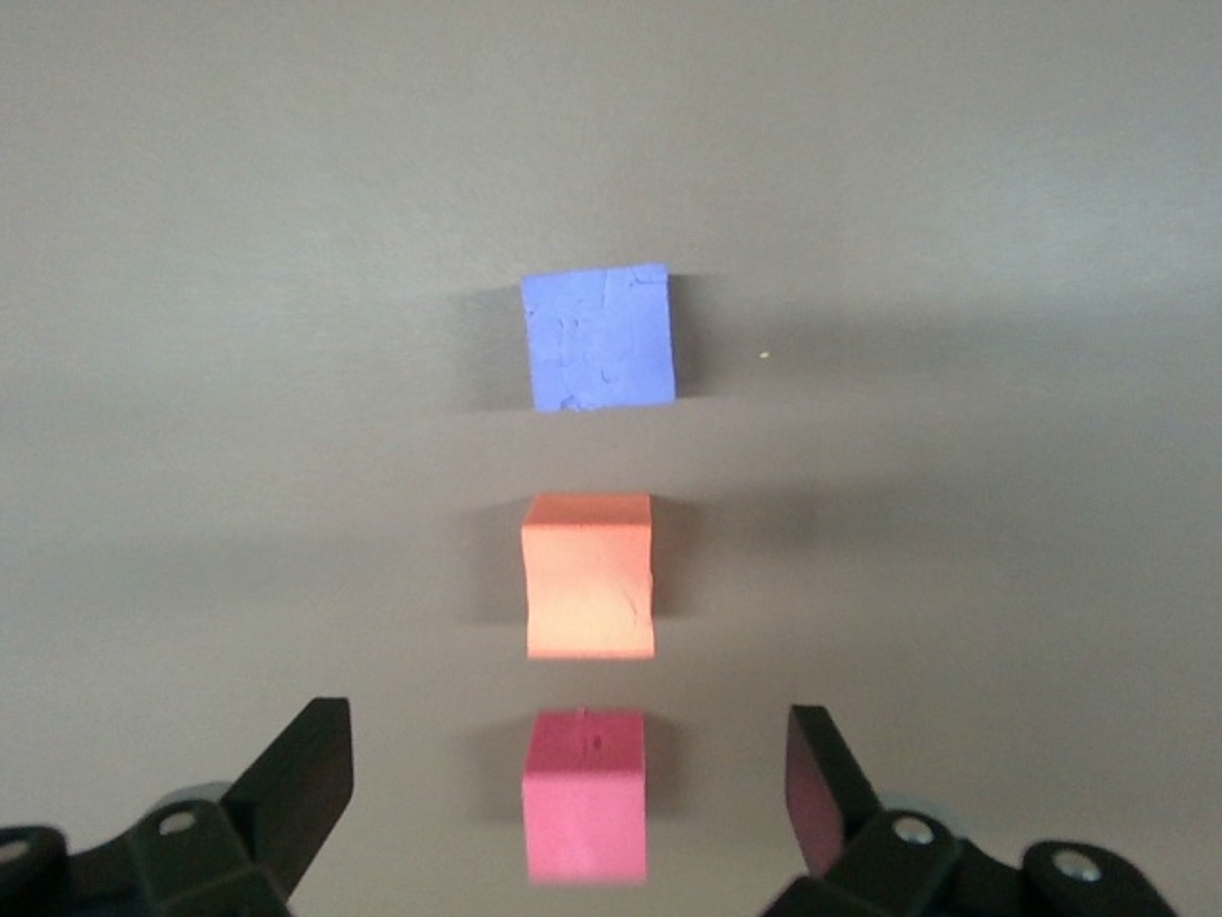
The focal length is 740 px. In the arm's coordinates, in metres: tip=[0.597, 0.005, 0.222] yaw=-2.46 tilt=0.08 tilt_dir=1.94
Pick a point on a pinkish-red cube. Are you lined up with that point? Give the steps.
Pinkish-red cube: pixel (583, 782)
Spot straight below the gripper: (603, 540)
Gap right in the image ≈ -0.014 m
Gap up in the image ≈ -0.122 m
Image right, in the arm's axes = (cos(yaw), sin(yaw)) = (cos(-2.46), sin(-2.46)) = (-0.777, -0.630)
Image up, in the arm's axes = (-sin(yaw), cos(yaw)) = (0.630, -0.777)
Move = gap right × image right + gap up × image up = -0.014 × (-0.777, -0.630) + (-0.122) × (0.630, -0.777) = (-0.066, 0.104) m
New position = tip + move = (0.597, 0.005) + (-0.066, 0.104) = (0.531, 0.109) m
Length of the move = √((-0.066)² + 0.104²) = 0.123 m
Lined up (within 0.02 m)? 0.123 ≥ 0.02, so no
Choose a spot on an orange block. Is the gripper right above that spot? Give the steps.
Orange block: pixel (583, 539)
Spot straight below the gripper: (603, 540)
Gap right in the image ≈ -0.010 m
Gap up in the image ≈ 0.000 m
Image right, in the arm's axes = (cos(yaw), sin(yaw)) = (cos(-2.46), sin(-2.46)) = (-0.777, -0.630)
Image up, in the arm's axes = (-sin(yaw), cos(yaw)) = (0.630, -0.777)
Move = gap right × image right + gap up × image up = -0.010 × (-0.777, -0.630) + 0.000 × (0.630, -0.777) = (0.008, 0.006) m
New position = tip + move = (0.597, 0.005) + (0.008, 0.006) = (0.605, 0.011) m
Length of the move = √(0.008² + 0.006²) = 0.010 m
Lined up (within 0.02 m)? 0.010 < 0.02, so yes
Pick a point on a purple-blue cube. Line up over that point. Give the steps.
Purple-blue cube: pixel (596, 323)
Spot straight below the gripper: (603, 540)
Gap right in the image ≈ 0.000 m
Gap up in the image ≈ 0.097 m
Image right, in the arm's axes = (cos(yaw), sin(yaw)) = (cos(-2.46), sin(-2.46)) = (-0.777, -0.630)
Image up, in the arm's axes = (-sin(yaw), cos(yaw)) = (0.630, -0.777)
Move = gap right × image right + gap up × image up = 0.000 × (-0.777, -0.630) + 0.097 × (0.630, -0.777) = (0.061, -0.075) m
New position = tip + move = (0.597, 0.005) + (0.061, -0.075) = (0.658, -0.070) m
Length of the move = √(0.061² + (-0.075)²) = 0.097 m
Already lined up (within 0.02 m)? 0.097 ≥ 0.02, so no
